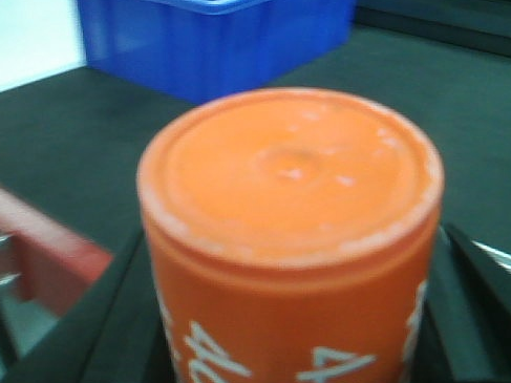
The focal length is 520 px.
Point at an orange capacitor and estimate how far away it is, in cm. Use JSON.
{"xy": [291, 231], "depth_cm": 7.2}
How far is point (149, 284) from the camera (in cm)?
10.7
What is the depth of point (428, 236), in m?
0.078
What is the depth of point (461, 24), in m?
1.074
